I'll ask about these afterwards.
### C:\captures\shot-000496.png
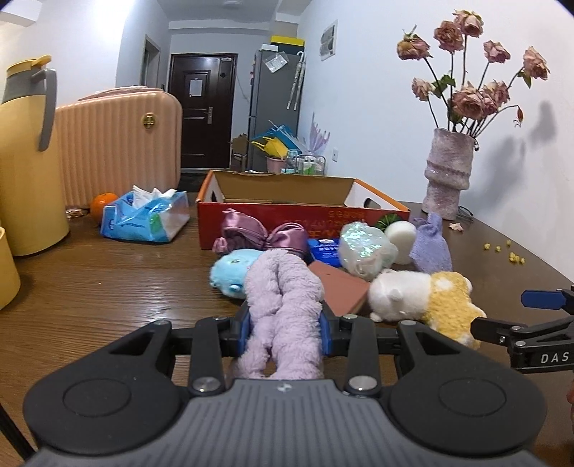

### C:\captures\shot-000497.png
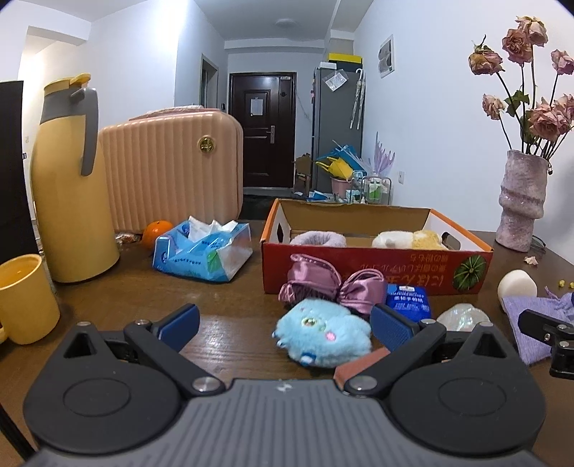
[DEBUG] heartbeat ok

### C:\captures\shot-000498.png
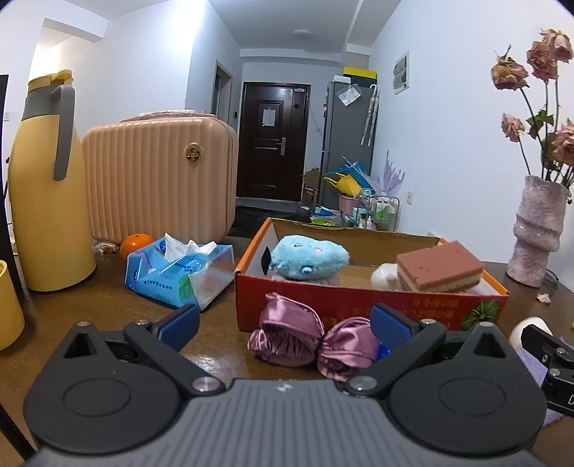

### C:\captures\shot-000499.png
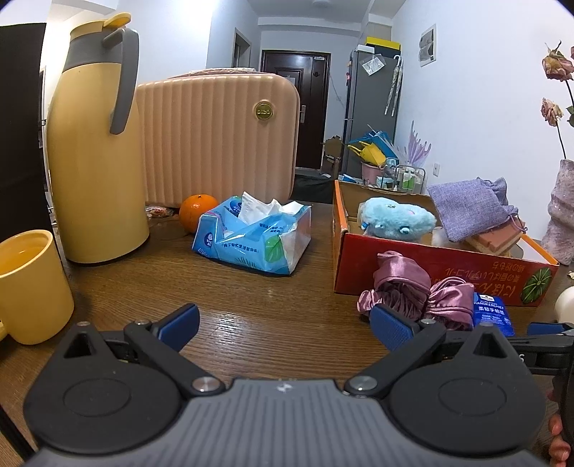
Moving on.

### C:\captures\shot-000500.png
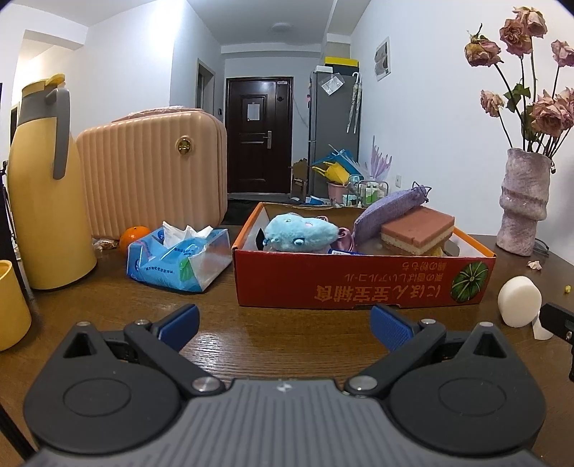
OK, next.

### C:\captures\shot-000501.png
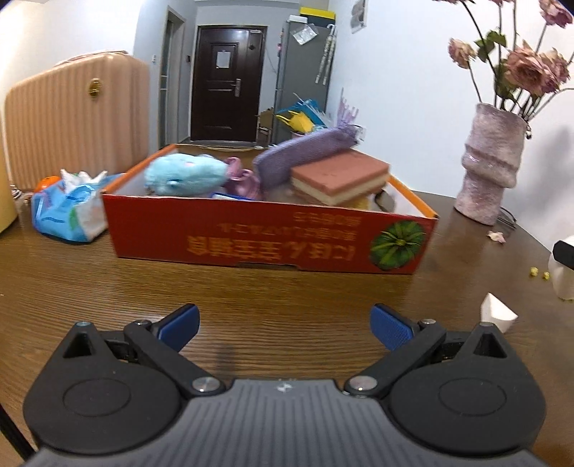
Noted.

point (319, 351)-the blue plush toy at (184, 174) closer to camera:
Point (319, 351)
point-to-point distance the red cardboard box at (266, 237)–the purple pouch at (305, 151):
12.5 cm
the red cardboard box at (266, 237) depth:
23.1 cm
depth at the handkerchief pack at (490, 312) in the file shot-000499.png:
20.5 cm
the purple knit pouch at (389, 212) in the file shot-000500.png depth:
35.2 cm
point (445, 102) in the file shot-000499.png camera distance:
140.7 cm
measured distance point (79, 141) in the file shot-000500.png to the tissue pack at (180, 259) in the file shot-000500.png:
33.6 cm
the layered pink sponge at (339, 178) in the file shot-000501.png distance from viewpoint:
27.0 cm
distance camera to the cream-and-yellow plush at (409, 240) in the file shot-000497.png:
39.2 cm
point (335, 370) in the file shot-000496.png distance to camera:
19.6 cm
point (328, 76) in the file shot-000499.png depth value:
381.6 cm
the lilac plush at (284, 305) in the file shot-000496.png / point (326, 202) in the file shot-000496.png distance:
50.1 cm
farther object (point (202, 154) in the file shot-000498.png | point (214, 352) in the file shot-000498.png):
Point (202, 154) in the file shot-000498.png
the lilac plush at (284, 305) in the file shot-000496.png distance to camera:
12.6 cm
